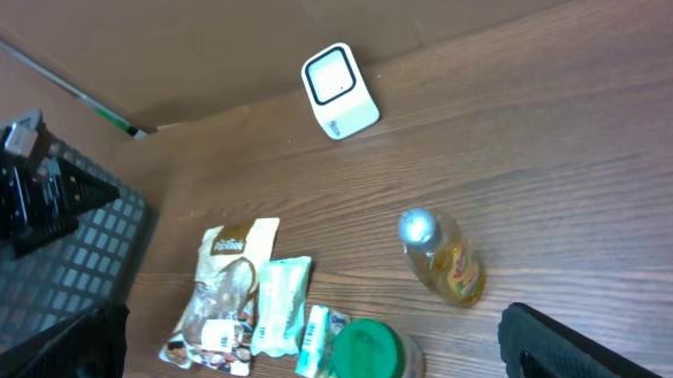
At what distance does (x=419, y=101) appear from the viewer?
1.856ft

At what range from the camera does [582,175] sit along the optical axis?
1.331 ft

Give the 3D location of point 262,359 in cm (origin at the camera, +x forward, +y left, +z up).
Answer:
(49.0, 9.7, -22.4)

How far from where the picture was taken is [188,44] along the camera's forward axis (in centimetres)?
70.6

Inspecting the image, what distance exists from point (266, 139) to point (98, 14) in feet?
1.303

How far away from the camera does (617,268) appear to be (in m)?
0.354

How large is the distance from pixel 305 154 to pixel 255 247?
0.583 ft

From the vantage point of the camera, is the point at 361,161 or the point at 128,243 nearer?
the point at 361,161

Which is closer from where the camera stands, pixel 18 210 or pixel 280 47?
pixel 18 210

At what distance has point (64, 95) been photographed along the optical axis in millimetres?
974

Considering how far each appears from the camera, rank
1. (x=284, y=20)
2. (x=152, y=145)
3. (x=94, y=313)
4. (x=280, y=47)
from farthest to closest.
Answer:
(x=152, y=145) > (x=280, y=47) > (x=284, y=20) > (x=94, y=313)

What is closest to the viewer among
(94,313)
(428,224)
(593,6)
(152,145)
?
(94,313)

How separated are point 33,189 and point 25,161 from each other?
0.049 m

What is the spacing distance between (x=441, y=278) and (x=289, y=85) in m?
0.556

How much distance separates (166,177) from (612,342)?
811mm

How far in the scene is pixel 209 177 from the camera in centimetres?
74.1

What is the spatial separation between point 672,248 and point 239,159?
0.626 m

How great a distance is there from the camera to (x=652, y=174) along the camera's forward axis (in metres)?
0.375

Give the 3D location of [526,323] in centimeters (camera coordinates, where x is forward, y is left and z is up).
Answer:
(8.5, -4.3, -3.0)

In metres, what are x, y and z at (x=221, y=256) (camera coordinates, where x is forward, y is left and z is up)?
(0.579, 0.181, -0.106)

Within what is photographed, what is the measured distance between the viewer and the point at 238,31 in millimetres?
656

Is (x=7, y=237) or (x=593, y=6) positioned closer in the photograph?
(x=7, y=237)

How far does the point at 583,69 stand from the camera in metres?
0.462
